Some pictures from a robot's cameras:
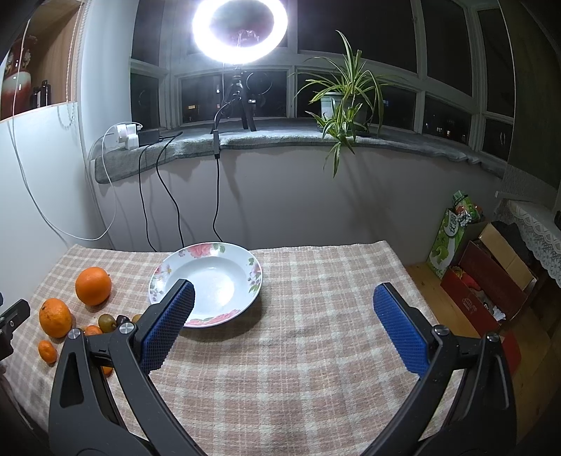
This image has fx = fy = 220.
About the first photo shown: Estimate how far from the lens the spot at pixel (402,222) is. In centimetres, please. The spot at pixel (402,222) sits about 61.8 centimetres away.
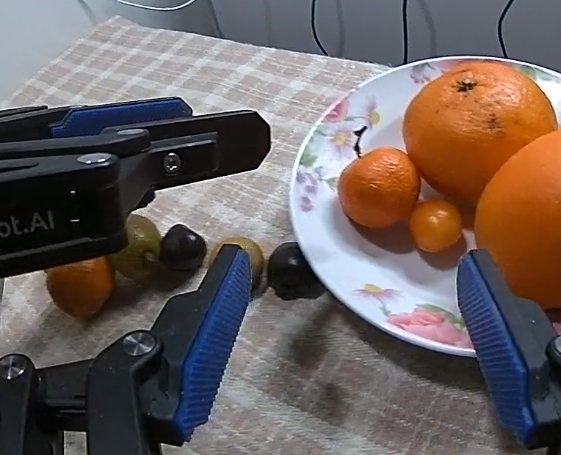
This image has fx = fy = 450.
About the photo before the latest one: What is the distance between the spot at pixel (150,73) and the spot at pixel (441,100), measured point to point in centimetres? About 186.3 centimetres, straight-line.
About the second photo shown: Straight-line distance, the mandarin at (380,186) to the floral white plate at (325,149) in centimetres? 4.8 centimetres or so.
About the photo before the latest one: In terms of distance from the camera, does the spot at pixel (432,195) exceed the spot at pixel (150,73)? No.
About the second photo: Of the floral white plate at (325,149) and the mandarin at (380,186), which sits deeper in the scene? The floral white plate sits farther back.
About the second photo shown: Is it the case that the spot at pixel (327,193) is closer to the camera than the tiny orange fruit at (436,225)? No.
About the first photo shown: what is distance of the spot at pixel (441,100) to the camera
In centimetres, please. Around 106.4 centimetres.
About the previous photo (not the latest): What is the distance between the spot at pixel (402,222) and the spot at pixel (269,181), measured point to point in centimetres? Just about 43.6 centimetres.
